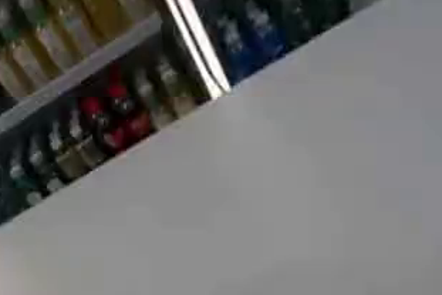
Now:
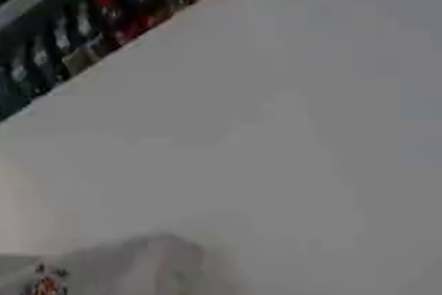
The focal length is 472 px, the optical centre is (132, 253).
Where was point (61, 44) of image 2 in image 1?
[55, 146]
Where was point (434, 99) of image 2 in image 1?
[325, 224]
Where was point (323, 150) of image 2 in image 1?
[245, 264]
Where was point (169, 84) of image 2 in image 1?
[133, 202]
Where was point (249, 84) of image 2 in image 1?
[194, 205]
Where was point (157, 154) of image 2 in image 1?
[120, 263]
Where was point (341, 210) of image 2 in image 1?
out of view
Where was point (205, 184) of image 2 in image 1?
[156, 290]
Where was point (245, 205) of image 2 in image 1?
out of view
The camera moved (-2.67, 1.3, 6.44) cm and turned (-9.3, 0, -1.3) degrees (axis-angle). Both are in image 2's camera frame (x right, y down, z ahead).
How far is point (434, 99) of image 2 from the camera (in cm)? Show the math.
Same point in image 1: (325, 224)
Lens distortion: small
Corrected for the turn = (325, 224) rotated by (9.3, 0, 1.3) degrees = (331, 150)
Disparity in x = 331 - 434 = -103 px
Pixels from centre = 331 - 132 = 199 px
Depth = (focal length * move right - pixels from centre * move ahead) / disparity = (472 * (-2.67) - 199 * 6.44) / (-103) = (-1260.24 - 1281.56) / (-103) = -2541.8 / (-103) = 24.7 cm
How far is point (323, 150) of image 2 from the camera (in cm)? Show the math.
Same point in image 1: (245, 264)
Lens distortion: small
Corrected for the turn = (245, 264) rotated by (9.3, 0, 1.3) degrees = (247, 190)
Disparity in x = 247 - 323 = -76 px
Pixels from centre = 247 - 132 = 115 px
Depth = (focal length * move right - pixels from centre * move ahead) / disparity = (472 * (-2.67) - 115 * 6.44) / (-76) = (-1260.24 - 740.6) / (-76) = -2000.84 / (-76) = 26.3 cm
